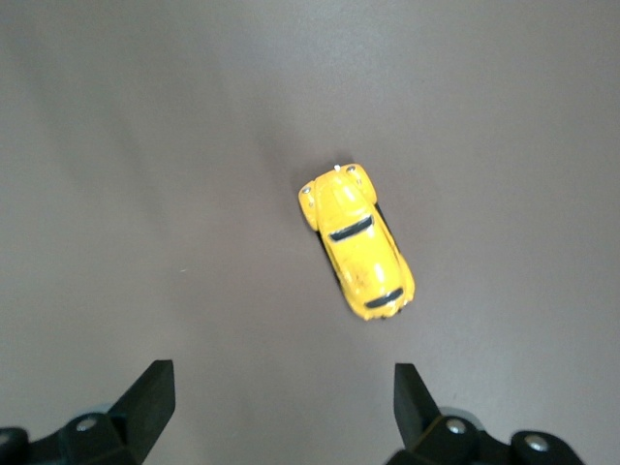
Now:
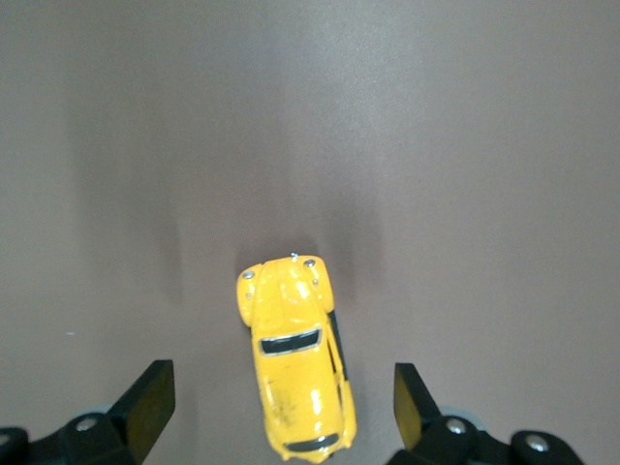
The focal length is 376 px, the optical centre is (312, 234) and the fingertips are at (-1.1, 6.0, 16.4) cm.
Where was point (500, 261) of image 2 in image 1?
[502, 131]
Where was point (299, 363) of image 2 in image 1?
[363, 242]
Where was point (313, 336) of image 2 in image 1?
[367, 221]
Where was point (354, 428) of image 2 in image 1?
[412, 284]
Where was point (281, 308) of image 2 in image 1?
[338, 207]
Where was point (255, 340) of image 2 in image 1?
[324, 235]
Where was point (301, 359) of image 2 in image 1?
[363, 238]
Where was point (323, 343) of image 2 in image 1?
[376, 224]
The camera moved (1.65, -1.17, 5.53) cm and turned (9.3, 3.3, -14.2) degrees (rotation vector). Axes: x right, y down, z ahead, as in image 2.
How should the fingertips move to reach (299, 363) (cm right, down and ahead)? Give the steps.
Match in image 1: (363, 242)
Lens distortion: small
Without the rotation = (363, 242) rotated by (-9.3, -3.3, 14.2) degrees = (331, 313)
Parallax in y = 313 - 363 = -50 px
Pixels from centre = 313 - 234 = 79 px
Depth = (focal length * move down - pixels from centre * move ahead) / parallax = (376 * (-1.17) - 79 * 5.53) / (-50) = (-439.92 - 436.87) / (-50) = -876.79 / (-50) = 17.5 cm
Right of the camera = (x - centre x) * depth / focal length = (299 - 312) * 17.5 / 376 = -0.6 cm
Down from the camera = (y - centre y) * depth / focal length = (363 - 234) * 17.5 / 376 = 6.0 cm
Offset = (right, down, depth) - fingertips = (-0.6, 6.0, 17.5) - (-1.1, 6.0, 16.4) = (0.5, 0.0, 1.1) cm
Between the fingers? maybe
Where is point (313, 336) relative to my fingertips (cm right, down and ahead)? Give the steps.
Match in image 1: (367, 221)
Lens distortion: small
Without the rotation = (367, 221) rotated by (-9.3, -3.3, 14.2) degrees = (340, 293)
Parallax in y = 293 - 336 = -43 px
Pixels from centre = 293 - 234 = 59 px
Depth = (focal length * move down - pixels from centre * move ahead) / parallax = (376 * (-1.17) - 59 * 5.53) / (-43) = (-439.92 - 326.27) / (-43) = -766.19 / (-43) = 17.8 cm
Right of the camera = (x - centre x) * depth / focal length = (313 - 312) * 17.8 / 376 = 0.0 cm
Down from the camera = (y - centre y) * depth / focal length = (336 - 234) * 17.8 / 376 = 4.8 cm
Offset = (right, down, depth) - fingertips = (0.0, 4.8, 17.8) - (-1.1, 6.0, 16.4) = (1.1, -1.2, 1.4) cm
Between the fingers? no
